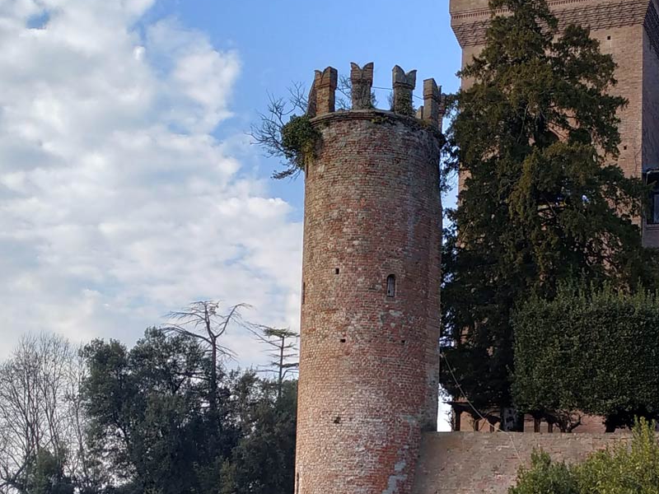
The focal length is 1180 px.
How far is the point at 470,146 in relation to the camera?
27.3 metres

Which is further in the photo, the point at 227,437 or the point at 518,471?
the point at 227,437

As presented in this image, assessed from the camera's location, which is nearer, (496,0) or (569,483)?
(569,483)

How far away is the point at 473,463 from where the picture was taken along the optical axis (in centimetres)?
2239

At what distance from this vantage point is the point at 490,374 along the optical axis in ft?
86.0

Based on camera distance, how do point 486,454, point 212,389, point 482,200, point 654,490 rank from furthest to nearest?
point 212,389 > point 482,200 > point 486,454 > point 654,490

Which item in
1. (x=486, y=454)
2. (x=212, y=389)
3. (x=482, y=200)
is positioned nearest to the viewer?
(x=486, y=454)

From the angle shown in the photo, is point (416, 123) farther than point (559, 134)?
No

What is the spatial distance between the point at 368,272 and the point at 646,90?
1453 centimetres

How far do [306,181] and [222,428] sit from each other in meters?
9.62

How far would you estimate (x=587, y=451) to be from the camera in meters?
21.4

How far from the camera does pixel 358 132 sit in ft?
78.5

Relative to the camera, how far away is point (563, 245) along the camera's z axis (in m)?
26.4

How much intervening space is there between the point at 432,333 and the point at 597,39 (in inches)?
540

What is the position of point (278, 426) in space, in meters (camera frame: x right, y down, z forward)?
(-1.27, 4.64, 31.03)

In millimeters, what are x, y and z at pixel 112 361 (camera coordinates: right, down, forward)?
(-5470, 2929, 31163)

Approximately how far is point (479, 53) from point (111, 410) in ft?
44.3

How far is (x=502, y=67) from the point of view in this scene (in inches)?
1112

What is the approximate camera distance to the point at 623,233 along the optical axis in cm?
2610

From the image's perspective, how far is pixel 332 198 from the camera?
23.9 metres

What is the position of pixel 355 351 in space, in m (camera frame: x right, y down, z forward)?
(0.52, 2.02, 22.91)

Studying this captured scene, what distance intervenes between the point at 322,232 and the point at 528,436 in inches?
226

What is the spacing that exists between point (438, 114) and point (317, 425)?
7.07 meters
